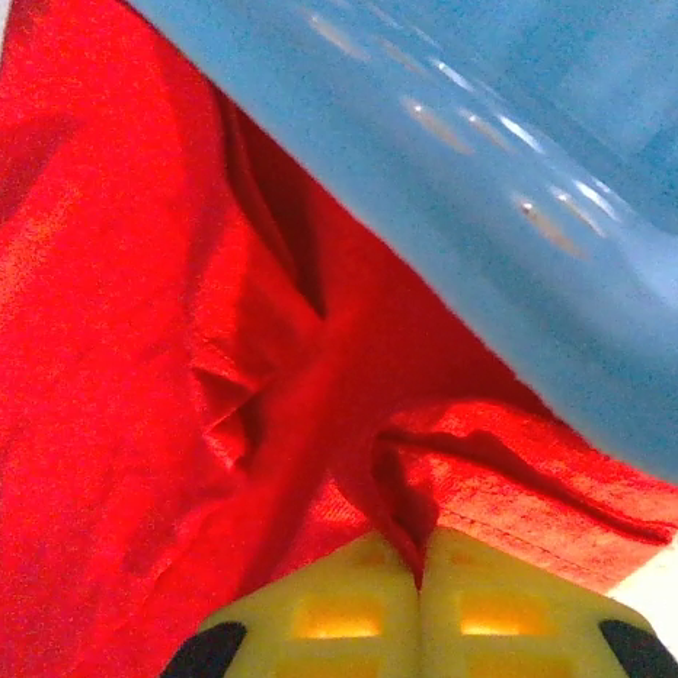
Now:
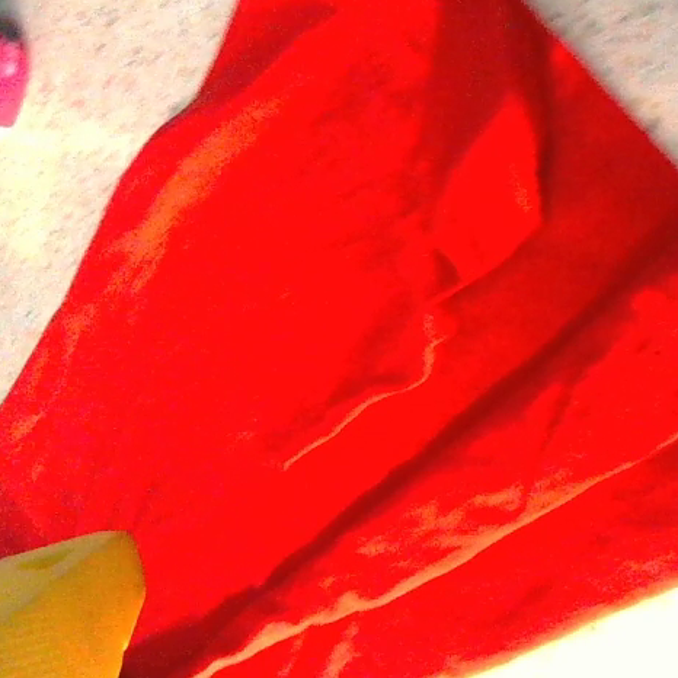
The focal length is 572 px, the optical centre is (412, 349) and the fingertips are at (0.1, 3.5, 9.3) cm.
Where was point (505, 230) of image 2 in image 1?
[271, 343]
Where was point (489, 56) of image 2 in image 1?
[218, 170]
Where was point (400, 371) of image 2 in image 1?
[218, 485]
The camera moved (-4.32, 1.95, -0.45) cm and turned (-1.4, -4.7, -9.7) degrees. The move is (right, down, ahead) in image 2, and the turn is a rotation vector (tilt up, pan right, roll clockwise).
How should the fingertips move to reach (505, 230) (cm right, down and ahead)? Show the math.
Same point in image 1: (271, 343)
Lens distortion: small
Without the rotation = (271, 343) rotated by (1.4, 4.7, 9.7) degrees = (324, 310)
Disparity in x = 324 - 505 = -181 px
Pixels from centre = 324 - 412 = -88 px
Depth = (focal length * move right - pixels from centre * move ahead) / disparity = (572 * (-4.32) - (-88) * (-0.45)) / (-181) = (-2471.04 - 39.6) / (-181) = -2510.64 / (-181) = 13.9 cm
Right of the camera = (x - centre x) * depth / focal length = (505 - 412) * 13.9 / 572 = 2.3 cm
Down from the camera = (y - centre y) * depth / focal length = (230 - 349) * 13.9 / 572 = -2.9 cm
From the fingertips = (right, down, depth) - fingertips = (2.3, -2.9, 13.9) - (0.1, 3.5, 9.3) = (2.2, -6.4, 4.6) cm
Between the fingers? no
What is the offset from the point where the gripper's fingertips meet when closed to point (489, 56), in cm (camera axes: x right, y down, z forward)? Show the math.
Same point in image 1: (218, 170)
Lens distortion: small
Without the rotation = (218, 170) rotated by (1.4, 4.7, 9.7) degrees = (301, 133)
Disparity in x = 301 - 489 = -188 px
Pixels from centre = 301 - 412 = -111 px
Depth = (focal length * move right - pixels from centre * move ahead) / disparity = (572 * (-4.32) - (-111) * (-0.45)) / (-188) = (-2471.04 - 49.95) / (-188) = -2520.99 / (-188) = 13.4 cm
Right of the camera = (x - centre x) * depth / focal length = (489 - 412) * 13.4 / 572 = 1.8 cm
Down from the camera = (y - centre y) * depth / focal length = (56 - 349) * 13.4 / 572 = -6.9 cm
From the fingertips = (right, down, depth) - fingertips = (1.8, -6.9, 13.4) - (0.1, 3.5, 9.3) = (1.7, -10.4, 4.1) cm
Between the fingers? no
